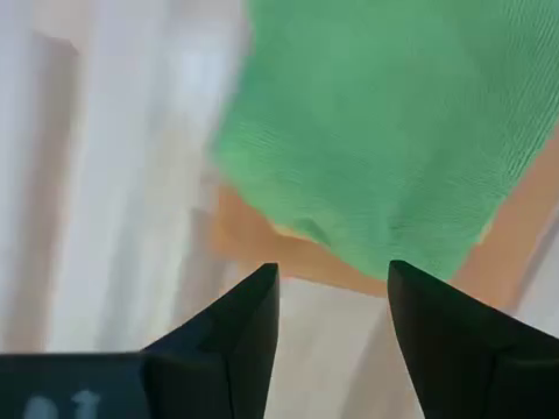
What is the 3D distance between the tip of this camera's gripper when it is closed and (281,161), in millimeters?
67

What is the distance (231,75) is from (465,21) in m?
0.141

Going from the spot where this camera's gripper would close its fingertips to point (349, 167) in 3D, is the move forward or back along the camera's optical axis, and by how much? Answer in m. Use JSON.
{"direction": "forward", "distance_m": 0.061}

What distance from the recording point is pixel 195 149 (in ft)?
0.866

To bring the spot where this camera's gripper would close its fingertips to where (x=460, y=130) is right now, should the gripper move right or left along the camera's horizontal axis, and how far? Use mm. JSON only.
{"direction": "right", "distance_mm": 68}

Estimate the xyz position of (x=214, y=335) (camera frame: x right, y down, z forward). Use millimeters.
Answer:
(-11, 21, 64)

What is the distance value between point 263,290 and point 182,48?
0.206 meters

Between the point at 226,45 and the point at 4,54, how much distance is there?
0.143 meters

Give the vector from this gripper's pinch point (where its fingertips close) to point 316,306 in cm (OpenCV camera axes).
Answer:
(1.5, 5.9, 19.5)

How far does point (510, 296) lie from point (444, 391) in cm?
26.8

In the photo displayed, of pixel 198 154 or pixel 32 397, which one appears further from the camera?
pixel 198 154

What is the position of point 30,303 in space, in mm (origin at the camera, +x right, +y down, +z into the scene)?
(-203, 77, 316)

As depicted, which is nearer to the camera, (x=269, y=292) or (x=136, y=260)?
(x=269, y=292)

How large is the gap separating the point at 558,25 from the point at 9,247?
1.226 feet

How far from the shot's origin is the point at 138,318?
1.035 feet

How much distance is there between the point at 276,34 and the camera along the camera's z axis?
0.515 feet

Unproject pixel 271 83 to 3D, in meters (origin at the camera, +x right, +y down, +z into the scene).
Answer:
(-0.003, -0.053, 0.158)

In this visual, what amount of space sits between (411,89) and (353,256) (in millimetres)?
83

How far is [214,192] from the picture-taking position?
27.5 centimetres

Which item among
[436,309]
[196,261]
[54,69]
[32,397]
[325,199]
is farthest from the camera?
[196,261]

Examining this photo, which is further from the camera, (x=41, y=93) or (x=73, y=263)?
(x=73, y=263)

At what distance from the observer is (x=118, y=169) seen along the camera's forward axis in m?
0.272

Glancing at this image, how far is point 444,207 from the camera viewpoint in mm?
179

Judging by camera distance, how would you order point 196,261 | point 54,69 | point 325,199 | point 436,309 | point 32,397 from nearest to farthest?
point 32,397
point 436,309
point 325,199
point 54,69
point 196,261

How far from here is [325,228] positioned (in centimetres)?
17.6

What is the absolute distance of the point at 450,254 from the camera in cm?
18.7

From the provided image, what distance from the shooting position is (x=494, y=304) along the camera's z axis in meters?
0.288
